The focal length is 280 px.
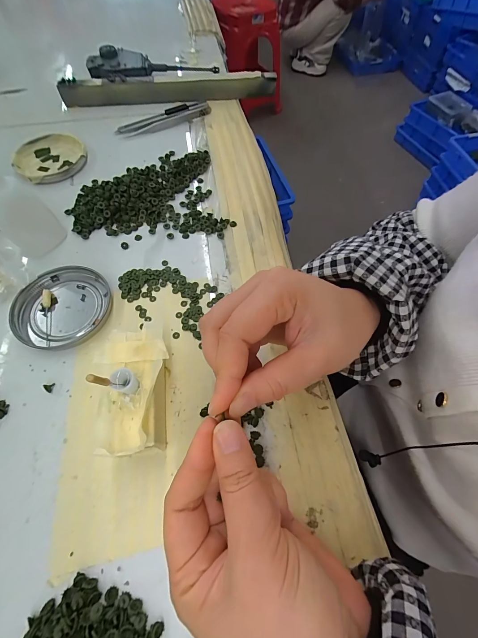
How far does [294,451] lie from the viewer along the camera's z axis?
0.648 feet

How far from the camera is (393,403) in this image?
0.262 m

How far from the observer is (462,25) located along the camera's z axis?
5.283ft

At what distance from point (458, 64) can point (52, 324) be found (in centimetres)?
255.3

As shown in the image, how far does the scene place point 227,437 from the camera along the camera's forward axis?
0.140 m

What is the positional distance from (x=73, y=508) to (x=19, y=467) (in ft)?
0.158

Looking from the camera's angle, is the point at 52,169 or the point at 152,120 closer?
the point at 52,169

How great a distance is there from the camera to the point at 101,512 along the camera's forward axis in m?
0.182

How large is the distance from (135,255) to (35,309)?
0.319ft

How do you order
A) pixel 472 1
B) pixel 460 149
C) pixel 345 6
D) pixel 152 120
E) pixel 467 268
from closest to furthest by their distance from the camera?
pixel 467 268 < pixel 152 120 < pixel 460 149 < pixel 472 1 < pixel 345 6

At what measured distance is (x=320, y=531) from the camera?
6.89 inches

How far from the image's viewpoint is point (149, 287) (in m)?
0.259

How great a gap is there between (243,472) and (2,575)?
0.166 m

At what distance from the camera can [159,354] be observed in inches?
7.65

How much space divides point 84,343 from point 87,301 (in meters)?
0.041

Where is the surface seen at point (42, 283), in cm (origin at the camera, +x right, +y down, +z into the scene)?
(-17.9, -3.2, 25.9)

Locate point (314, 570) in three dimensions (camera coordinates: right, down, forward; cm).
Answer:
(3.1, 10.4, 11.5)

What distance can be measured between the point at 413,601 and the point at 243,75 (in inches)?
20.81

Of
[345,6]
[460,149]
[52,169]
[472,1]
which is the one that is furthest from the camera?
[345,6]

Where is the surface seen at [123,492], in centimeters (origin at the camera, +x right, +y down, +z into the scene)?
(-7.6, 11.5, 18.8)

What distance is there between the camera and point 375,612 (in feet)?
0.398

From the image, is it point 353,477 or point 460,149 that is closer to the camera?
point 353,477

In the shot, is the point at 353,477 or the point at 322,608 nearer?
the point at 322,608
